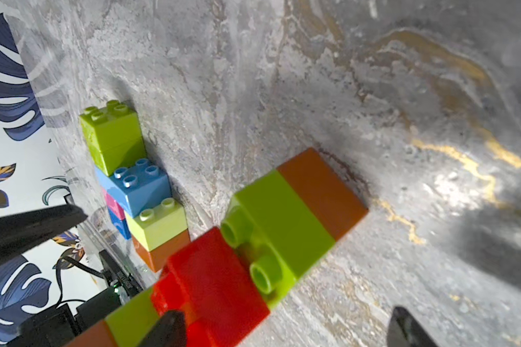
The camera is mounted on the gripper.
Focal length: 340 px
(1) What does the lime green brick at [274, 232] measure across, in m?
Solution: 0.026 metres
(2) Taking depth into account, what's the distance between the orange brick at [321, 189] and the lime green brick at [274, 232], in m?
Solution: I'd say 0.025 metres.
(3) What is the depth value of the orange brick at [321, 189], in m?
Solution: Depth: 0.120 metres.
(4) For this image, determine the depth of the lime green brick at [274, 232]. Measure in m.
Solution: 0.103 metres from the camera.
